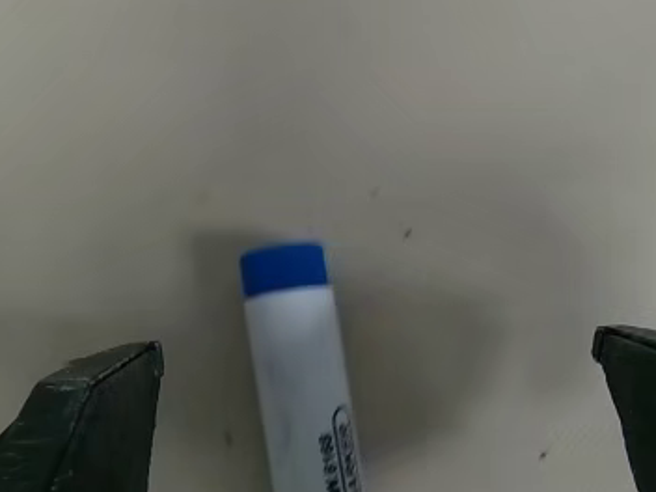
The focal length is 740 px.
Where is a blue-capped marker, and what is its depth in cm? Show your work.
Position in the image: (312, 464)
Opposite edges: (272, 487), (358, 473)
Apparent size = √((358 - 272)² + (487 - 473)²) = 87 px
Actual size ≈ 1.3 cm
Depth = focal length × actual size / apparent size = 740 × 1.3 / 87 = 11.1 cm
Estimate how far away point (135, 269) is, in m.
0.118
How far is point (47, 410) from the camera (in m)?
0.073
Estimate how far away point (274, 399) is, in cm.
10.5
